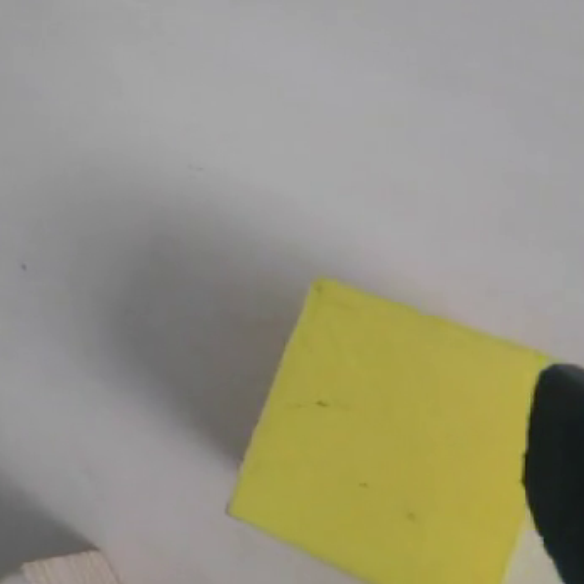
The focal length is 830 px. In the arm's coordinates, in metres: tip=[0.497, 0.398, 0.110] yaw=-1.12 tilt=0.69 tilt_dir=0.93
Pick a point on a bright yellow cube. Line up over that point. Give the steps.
Bright yellow cube: pixel (393, 472)
Spot straight below the gripper: (320, 425)
Gap right in the picture ≈ 0.015 m
Gap up in the picture ≈ -0.010 m
Picture right, in the arm's axes = (cos(yaw), sin(yaw)) = (cos(-1.12), sin(-1.12)) = (0.436, -0.900)
Picture up, in the arm's axes = (-sin(yaw), cos(yaw)) = (0.900, 0.436)
Move = gap right * picture right + gap up * picture up = 0.015 * (0.436, -0.900) + (-0.010) * (0.900, 0.436) = (-0.002, -0.018) m
Target = tip + move = (0.497, 0.398) + (-0.002, -0.018) = (0.495, 0.380) m
Distance to move = sqrt((-0.002)^2 + (-0.018)^2) = 0.018 m
Lined up before moving (within 0.02 m)? 0.018 < 0.02, so yes
